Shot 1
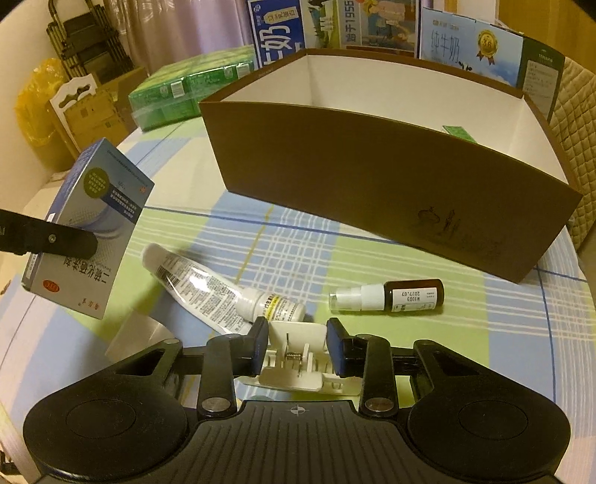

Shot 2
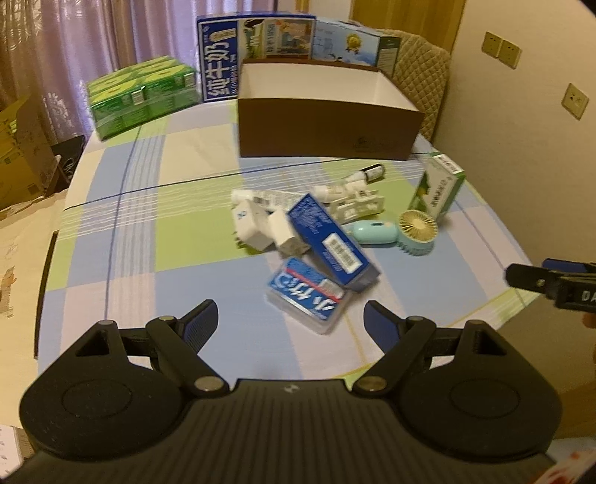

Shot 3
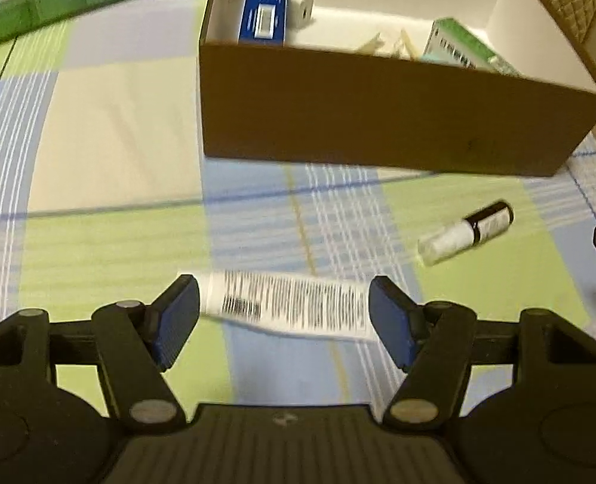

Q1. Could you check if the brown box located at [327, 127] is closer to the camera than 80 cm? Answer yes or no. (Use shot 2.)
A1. Yes.

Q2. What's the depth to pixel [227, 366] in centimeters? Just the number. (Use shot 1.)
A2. 7.6

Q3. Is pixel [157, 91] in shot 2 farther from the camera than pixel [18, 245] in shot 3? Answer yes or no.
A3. Yes.

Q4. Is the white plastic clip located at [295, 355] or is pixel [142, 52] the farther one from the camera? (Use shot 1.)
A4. pixel [142, 52]

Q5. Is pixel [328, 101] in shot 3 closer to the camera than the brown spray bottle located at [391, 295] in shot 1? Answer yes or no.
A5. No.

